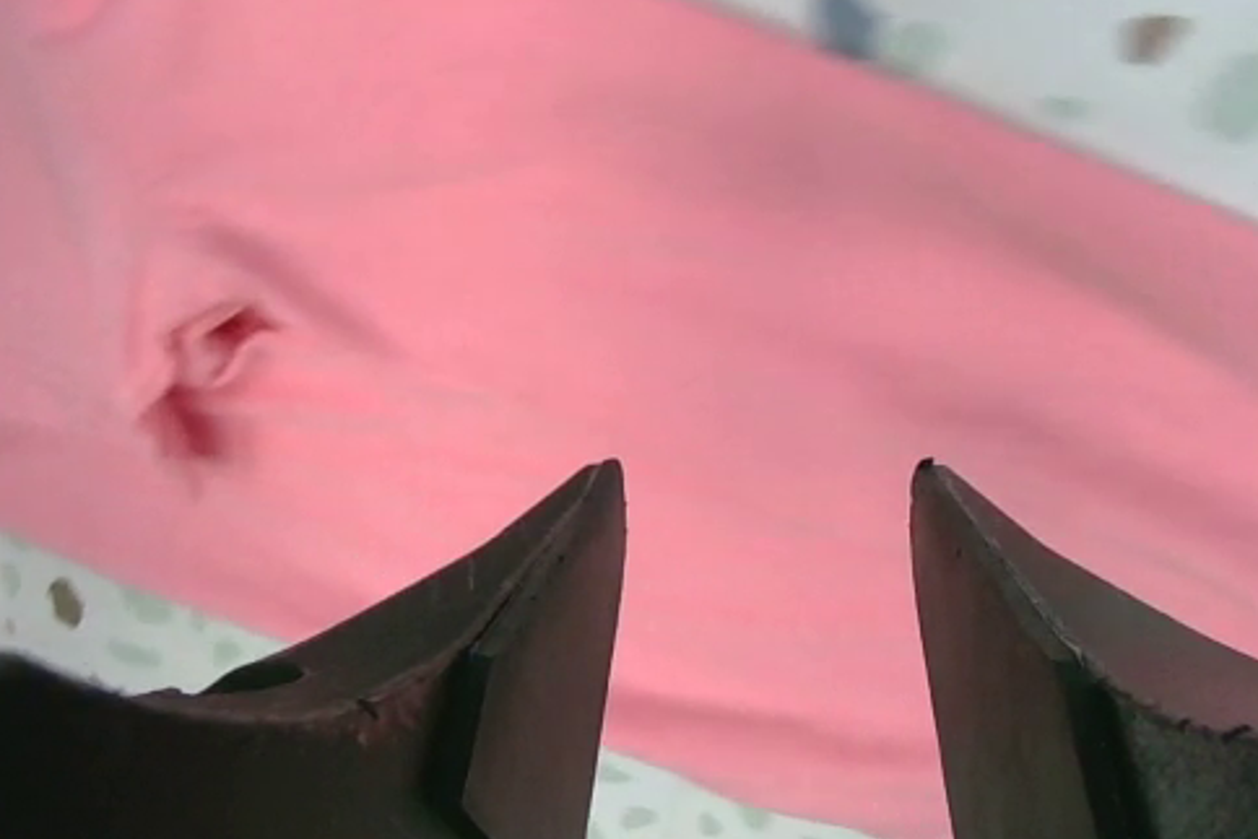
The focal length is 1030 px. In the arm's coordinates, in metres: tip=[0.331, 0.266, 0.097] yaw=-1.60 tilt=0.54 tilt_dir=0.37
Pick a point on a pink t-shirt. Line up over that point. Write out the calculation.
Pink t-shirt: at (352, 214)
Where the gripper would land: (858, 303)
Offset right in the picture ≈ -0.124 m
Offset up in the picture ≈ 0.015 m
Picture right, in the arm's axes = (cos(yaw), sin(yaw)) = (cos(-1.60), sin(-1.60)) = (-0.029, -1.000)
Picture up, in the arm's axes = (-sin(yaw), cos(yaw)) = (1.000, -0.029)
Move = offset right × picture right + offset up × picture up = -0.124 × (-0.029, -1.000) + 0.015 × (1.000, -0.029) = (0.019, 0.124) m
Target = tip + move = (0.331, 0.266) + (0.019, 0.124) = (0.350, 0.390) m
Distance to move = √(0.019² + 0.124²) = 0.125 m
Already lined up (within 0.02 m)? 0.125 ≥ 0.02, so no
